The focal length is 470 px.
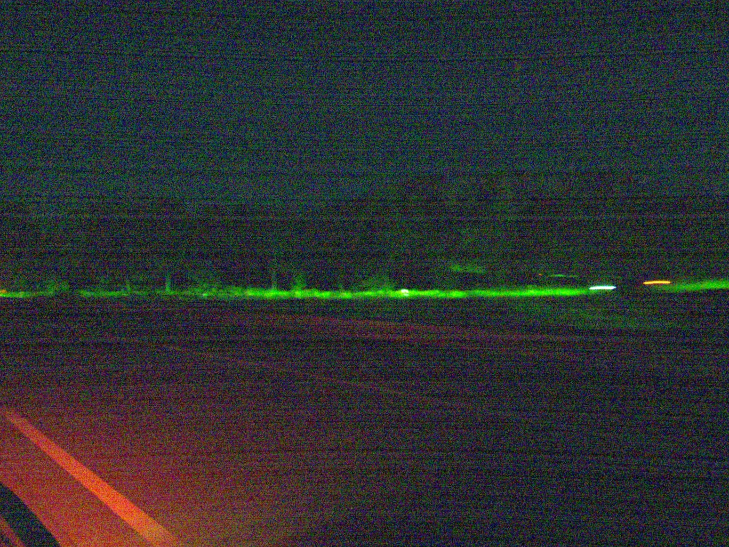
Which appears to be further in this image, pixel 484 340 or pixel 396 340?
pixel 396 340

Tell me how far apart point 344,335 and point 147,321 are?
9.82 meters

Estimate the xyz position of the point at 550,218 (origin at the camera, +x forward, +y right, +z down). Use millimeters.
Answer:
(54346, 21950, -6278)

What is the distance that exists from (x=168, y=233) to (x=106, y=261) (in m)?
15.2

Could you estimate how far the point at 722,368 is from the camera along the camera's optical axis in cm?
450

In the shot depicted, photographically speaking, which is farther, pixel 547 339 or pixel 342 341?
pixel 342 341

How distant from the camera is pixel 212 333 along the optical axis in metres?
11.8

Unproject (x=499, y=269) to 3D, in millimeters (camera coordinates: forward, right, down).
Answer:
(50851, 14819, -408)

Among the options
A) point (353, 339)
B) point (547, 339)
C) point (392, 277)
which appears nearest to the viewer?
point (547, 339)

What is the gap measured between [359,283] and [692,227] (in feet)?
113

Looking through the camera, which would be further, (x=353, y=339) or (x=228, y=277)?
(x=228, y=277)

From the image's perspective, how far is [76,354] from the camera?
10.0 m

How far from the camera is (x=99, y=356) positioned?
975 cm

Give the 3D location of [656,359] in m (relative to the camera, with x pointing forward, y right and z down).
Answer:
(4.93, 3.15, 0.91)

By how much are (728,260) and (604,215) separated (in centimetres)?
1165

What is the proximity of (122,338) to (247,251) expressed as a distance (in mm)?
56280

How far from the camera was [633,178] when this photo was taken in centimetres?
7693

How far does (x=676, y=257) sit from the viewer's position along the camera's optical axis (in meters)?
41.7

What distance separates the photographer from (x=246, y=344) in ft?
35.5

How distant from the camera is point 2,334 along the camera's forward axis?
14397mm

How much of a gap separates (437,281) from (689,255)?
80.1ft

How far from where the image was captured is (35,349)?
1102 centimetres

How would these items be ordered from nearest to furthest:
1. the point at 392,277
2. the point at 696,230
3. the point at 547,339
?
the point at 547,339 < the point at 696,230 < the point at 392,277
